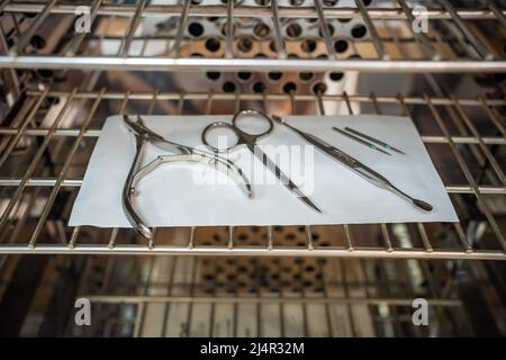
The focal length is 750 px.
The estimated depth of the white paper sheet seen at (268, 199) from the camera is 41.6 centimetres.
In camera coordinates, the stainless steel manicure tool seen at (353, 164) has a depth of 43.5 centimetres.
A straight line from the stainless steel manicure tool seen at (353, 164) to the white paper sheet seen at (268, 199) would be 5.7 centimetres long.
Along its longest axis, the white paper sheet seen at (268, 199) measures 20.0 centimetres.
